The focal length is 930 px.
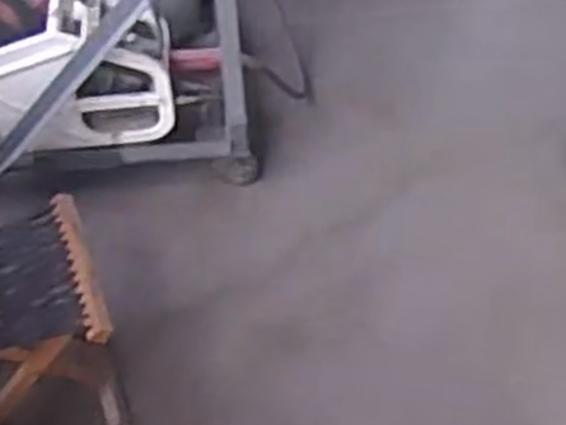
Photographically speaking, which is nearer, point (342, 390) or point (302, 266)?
point (342, 390)

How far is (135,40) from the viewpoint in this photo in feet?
6.199

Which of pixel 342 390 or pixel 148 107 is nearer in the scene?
pixel 342 390

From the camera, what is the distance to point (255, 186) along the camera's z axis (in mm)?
2173

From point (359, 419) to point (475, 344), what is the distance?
0.840 feet

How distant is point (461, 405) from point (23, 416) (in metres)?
0.787

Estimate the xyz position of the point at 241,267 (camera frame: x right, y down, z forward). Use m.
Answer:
(-0.089, 0.118, 1.971)

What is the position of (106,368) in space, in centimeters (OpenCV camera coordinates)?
(-33.6, 29.6, 175.3)

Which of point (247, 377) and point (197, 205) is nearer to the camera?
point (247, 377)

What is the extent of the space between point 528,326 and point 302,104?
85.1cm

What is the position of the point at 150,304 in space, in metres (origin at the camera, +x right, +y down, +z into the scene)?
(-0.268, 0.187, 1.877)

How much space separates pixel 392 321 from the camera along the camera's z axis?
5.905 feet

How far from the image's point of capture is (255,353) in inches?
71.34

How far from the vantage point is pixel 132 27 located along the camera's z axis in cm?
182.1

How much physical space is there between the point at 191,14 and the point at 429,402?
3.826 feet

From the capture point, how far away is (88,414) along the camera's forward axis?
1682 millimetres

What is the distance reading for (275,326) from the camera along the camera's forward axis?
1.848 metres

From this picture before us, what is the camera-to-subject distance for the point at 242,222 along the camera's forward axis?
6.846 ft

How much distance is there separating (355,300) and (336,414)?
246 mm

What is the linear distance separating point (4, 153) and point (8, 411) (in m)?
0.610

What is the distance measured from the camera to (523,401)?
1673 millimetres
